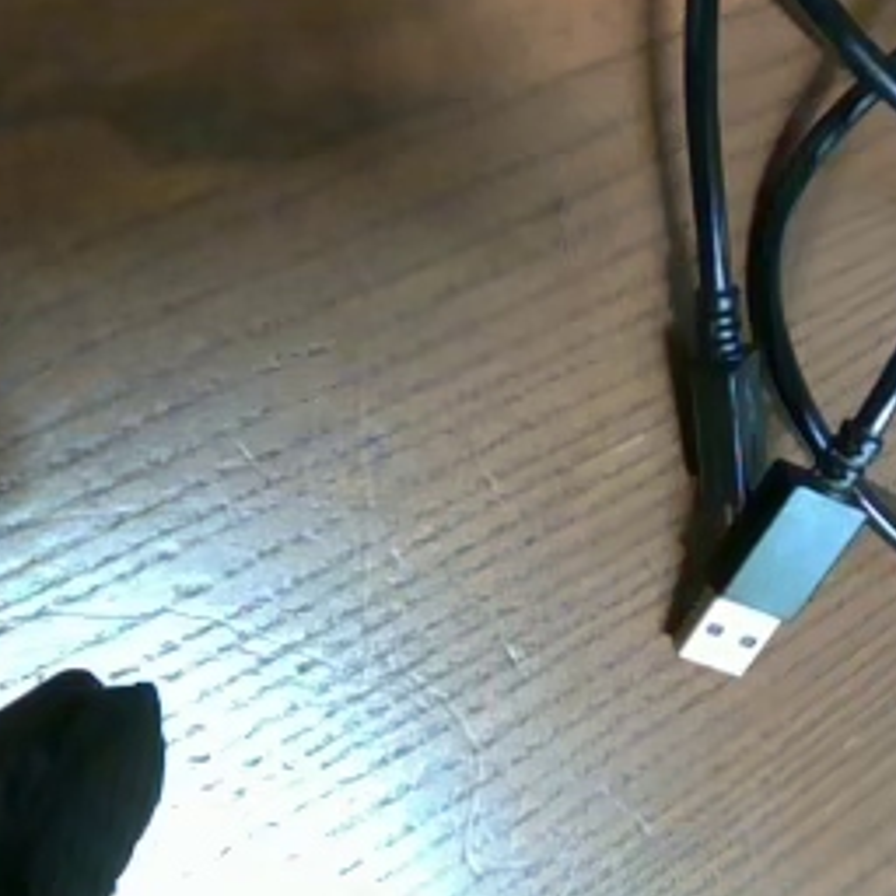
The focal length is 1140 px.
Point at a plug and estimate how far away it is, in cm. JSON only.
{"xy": [789, 533], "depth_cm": 16.6}
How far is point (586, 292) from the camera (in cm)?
15.5
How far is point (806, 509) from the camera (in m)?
0.17
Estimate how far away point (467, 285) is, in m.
0.15
